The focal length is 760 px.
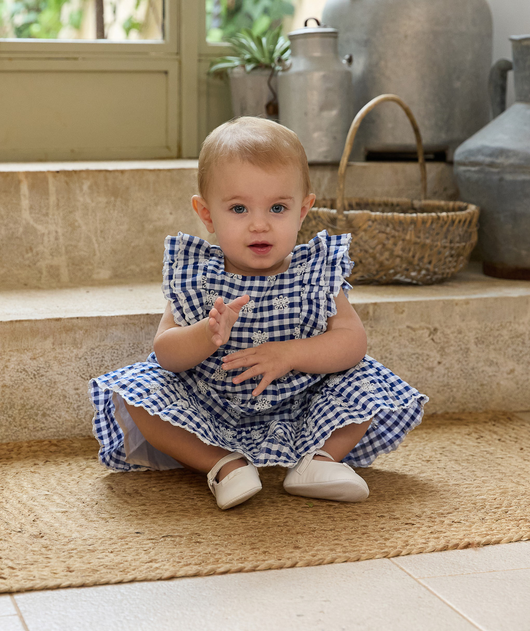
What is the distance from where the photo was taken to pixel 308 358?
1.20m

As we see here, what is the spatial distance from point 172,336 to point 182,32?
1445mm

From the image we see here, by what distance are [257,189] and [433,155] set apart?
49.1 inches

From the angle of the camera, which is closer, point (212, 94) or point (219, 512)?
point (219, 512)

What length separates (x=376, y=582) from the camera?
936 mm

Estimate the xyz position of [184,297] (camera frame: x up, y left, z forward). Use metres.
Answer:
(0.03, 0.13, 1.25)

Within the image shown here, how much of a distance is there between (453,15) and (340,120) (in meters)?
0.44

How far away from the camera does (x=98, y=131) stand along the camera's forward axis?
229cm

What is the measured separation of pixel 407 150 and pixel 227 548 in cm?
150

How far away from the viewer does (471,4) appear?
6.99 ft

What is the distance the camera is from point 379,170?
2098mm

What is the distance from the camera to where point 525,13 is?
222cm

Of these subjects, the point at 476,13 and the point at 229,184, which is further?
the point at 476,13

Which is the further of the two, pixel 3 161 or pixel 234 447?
pixel 3 161

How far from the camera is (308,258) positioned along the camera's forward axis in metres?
1.31

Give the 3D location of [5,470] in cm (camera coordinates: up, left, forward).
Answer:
(-26, 44, 128)

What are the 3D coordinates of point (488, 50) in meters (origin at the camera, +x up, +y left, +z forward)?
(0.77, -0.65, 2.19)

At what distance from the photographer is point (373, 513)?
3.70ft

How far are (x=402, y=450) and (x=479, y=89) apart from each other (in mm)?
1256

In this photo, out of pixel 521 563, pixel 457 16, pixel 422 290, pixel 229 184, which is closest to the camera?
pixel 521 563

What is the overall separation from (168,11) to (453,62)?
0.87 metres

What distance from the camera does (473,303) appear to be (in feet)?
5.30

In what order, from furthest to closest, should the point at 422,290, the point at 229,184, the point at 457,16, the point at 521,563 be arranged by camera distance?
1. the point at 457,16
2. the point at 422,290
3. the point at 229,184
4. the point at 521,563
